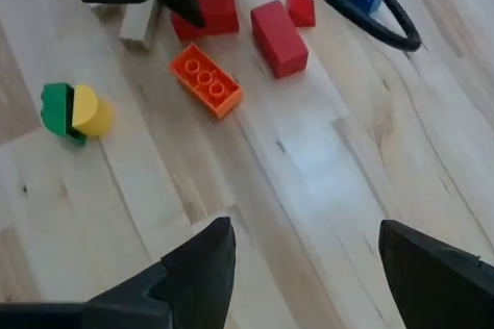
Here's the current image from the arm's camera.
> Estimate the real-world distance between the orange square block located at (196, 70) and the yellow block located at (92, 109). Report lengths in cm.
It comes to 9.5cm.
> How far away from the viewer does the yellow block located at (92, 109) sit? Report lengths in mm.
288mm from the camera.
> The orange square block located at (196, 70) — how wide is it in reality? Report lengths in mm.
Approximately 34mm.
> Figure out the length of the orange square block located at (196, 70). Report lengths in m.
Approximately 0.070m.
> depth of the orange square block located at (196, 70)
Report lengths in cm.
Close to 30.5cm.
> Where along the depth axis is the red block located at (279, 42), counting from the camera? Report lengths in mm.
Close to 303mm.
